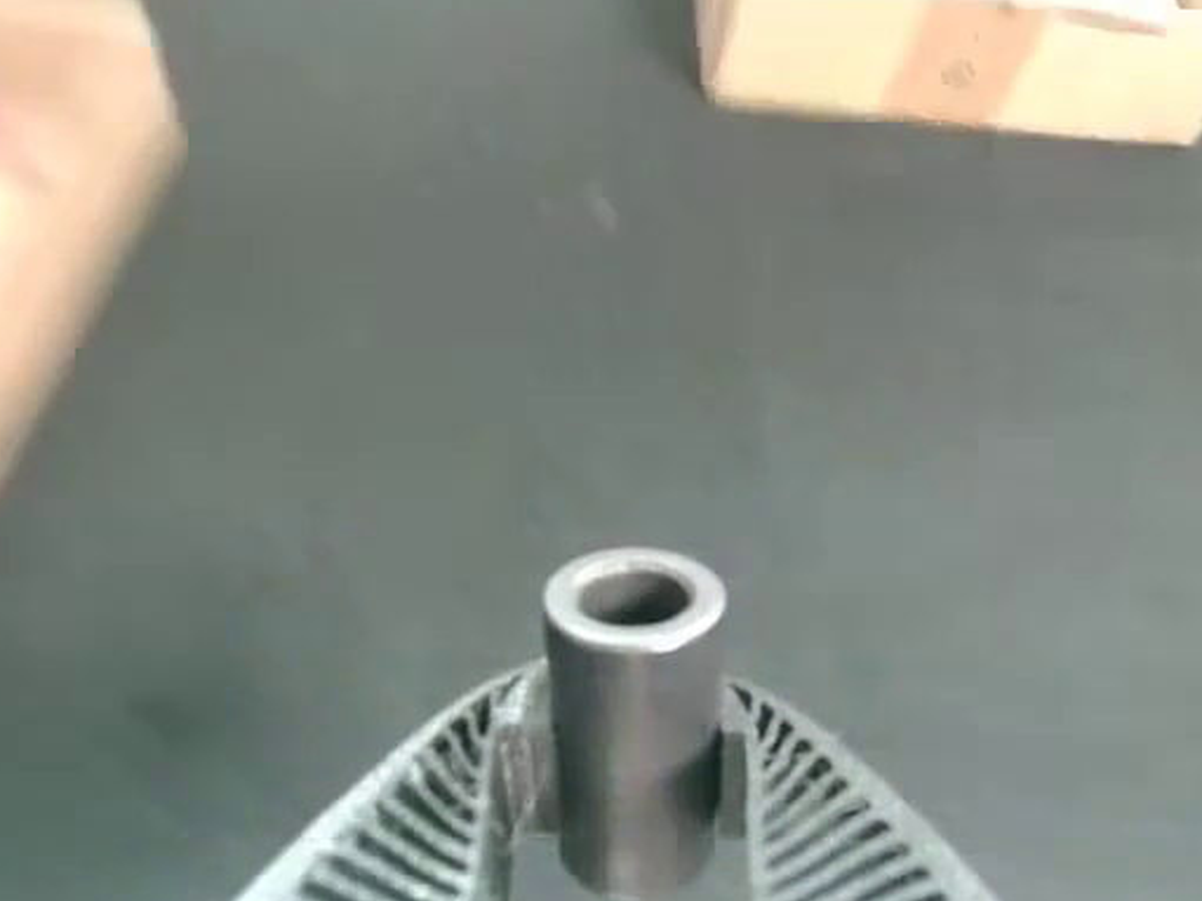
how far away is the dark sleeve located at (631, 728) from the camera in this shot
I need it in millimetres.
about 113 mm
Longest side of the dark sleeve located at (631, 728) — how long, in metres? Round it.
about 0.04 m
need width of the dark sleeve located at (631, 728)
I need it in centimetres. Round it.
about 2 cm
